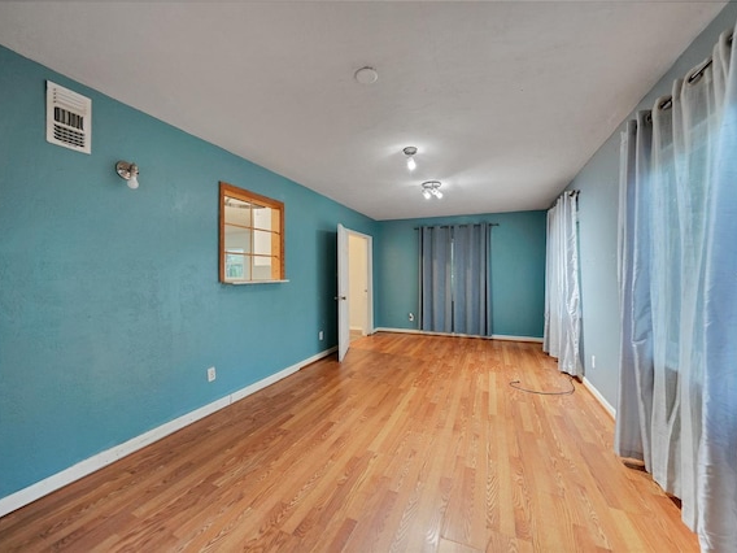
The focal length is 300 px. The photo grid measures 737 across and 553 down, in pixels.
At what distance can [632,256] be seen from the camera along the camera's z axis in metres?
1.80

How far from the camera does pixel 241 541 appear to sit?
4.39ft

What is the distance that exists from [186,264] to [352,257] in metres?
4.49

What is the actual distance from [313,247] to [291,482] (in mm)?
2868

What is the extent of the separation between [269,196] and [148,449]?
2439mm

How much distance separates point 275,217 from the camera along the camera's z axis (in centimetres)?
345

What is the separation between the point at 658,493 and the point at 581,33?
2.38 m

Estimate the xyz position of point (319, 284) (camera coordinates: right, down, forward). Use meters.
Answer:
(-0.70, 0.13, 4.25)

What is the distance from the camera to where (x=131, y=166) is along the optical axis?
1.96 meters

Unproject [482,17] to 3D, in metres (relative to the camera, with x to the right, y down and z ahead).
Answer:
(0.49, -1.12, 1.29)

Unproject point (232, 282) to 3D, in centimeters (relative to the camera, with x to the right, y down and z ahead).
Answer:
(-127, 6, 277)

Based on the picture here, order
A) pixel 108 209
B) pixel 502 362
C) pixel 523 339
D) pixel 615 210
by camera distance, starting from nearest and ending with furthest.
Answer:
1. pixel 108 209
2. pixel 615 210
3. pixel 502 362
4. pixel 523 339

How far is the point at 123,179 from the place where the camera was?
197cm

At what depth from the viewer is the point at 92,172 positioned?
71.6 inches

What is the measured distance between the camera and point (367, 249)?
5825 mm

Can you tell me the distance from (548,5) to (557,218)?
3.25m

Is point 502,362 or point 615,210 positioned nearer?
point 615,210

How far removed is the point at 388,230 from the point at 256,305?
12.4ft

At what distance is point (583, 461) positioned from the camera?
1.91 metres

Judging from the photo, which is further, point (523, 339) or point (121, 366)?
point (523, 339)

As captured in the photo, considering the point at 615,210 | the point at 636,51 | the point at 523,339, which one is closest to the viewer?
the point at 636,51

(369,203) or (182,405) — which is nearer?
(182,405)

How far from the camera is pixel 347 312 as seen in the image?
14.7 feet
